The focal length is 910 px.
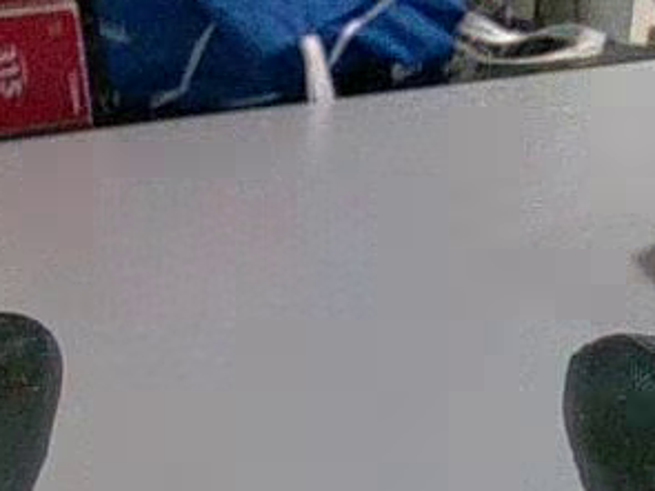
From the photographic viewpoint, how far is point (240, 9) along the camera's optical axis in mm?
789

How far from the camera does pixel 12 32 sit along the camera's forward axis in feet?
2.449

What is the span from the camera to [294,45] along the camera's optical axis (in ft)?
2.631

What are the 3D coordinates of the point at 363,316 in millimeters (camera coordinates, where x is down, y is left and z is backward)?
(35, -17, -439)

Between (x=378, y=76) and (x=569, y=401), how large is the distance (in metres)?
0.799

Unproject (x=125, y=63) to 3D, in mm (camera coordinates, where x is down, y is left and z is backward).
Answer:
(-167, 186, -821)

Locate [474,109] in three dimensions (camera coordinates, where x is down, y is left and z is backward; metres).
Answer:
(-0.115, -0.124, -0.794)

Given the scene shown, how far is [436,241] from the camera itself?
0.521 metres

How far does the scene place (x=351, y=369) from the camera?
1.286ft

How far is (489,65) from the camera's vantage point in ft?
3.145

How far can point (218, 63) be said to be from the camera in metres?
0.806

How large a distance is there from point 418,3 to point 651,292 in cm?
53.2

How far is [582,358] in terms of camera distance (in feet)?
0.336

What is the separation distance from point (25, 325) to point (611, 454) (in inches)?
2.48

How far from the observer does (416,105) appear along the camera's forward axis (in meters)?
0.804
